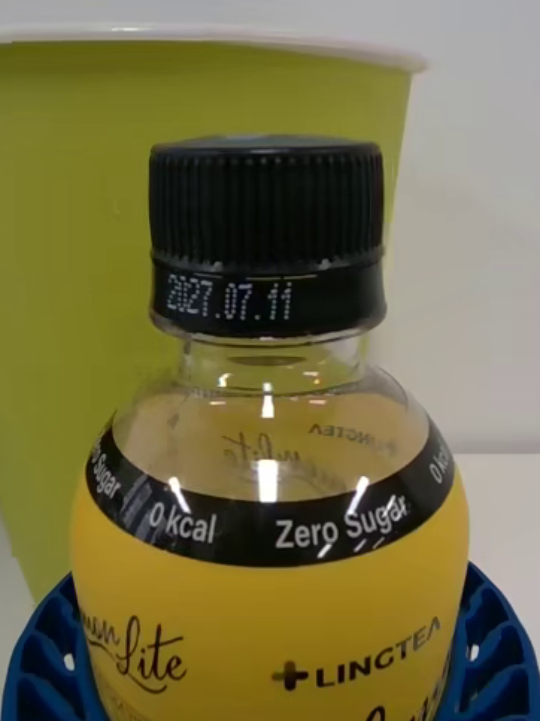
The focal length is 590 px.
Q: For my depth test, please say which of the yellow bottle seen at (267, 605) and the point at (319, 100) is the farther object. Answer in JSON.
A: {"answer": "point at (319, 100)"}
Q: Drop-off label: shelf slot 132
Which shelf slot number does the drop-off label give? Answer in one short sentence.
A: The label gives shelf slot 132.
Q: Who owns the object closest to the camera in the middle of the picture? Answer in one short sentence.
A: I can't tell from the photo who owns it.
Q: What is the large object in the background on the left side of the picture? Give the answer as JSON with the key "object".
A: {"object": "green cup-shaped container with a white rim"}
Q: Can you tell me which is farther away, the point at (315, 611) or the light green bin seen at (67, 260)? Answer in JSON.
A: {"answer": "light green bin seen at (67, 260)"}
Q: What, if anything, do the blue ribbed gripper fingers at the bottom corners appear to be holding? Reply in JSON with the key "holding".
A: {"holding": "plastic drink bottle with a black cap and yellow label"}
